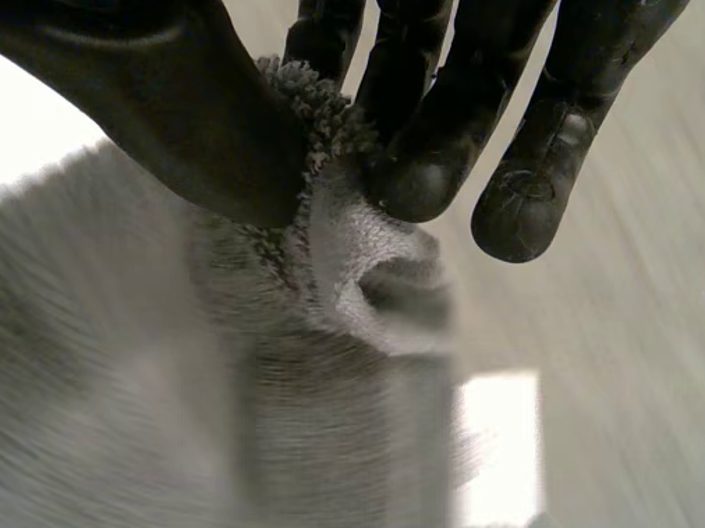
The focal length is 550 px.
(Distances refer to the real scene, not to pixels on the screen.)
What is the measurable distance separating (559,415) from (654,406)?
0.092 metres

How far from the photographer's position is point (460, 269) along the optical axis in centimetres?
59.8

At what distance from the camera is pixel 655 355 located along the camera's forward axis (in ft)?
1.810

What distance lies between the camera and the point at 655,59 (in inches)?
20.04

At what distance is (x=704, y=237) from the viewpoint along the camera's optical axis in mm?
521

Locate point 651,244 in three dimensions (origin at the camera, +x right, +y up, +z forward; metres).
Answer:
(0.290, 0.019, 0.536)

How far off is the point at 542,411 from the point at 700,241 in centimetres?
23.1

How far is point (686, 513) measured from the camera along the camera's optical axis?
22.46 inches

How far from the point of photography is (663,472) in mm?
569

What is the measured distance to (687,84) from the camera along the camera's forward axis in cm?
50.5

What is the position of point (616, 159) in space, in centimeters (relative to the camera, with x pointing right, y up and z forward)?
(25.5, 10.1, 53.3)

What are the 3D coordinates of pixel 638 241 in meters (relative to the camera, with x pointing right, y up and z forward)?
(0.280, 0.022, 0.539)

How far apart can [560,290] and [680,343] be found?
12.2 cm

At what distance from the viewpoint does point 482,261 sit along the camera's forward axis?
0.589m

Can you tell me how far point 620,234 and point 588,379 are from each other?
0.154 m

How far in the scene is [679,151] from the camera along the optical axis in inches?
20.29

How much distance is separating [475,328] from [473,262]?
0.238 ft

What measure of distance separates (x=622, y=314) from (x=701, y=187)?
0.140 meters
